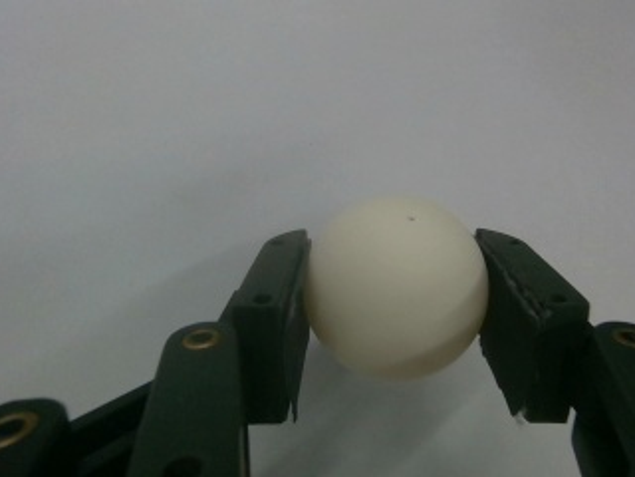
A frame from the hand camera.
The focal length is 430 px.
What's the range from the camera to the point at (505, 20)? That's 26.3 centimetres.
How far away does the point at (64, 203) sit from the point where this was shot? Depth: 14.1 centimetres.
Is the point at (530, 74) in front of the point at (278, 221), as seen from the camera? Reply YES or NO. NO
What is the distance between the camera and the point at (268, 340)? The depth is 7.2 centimetres.
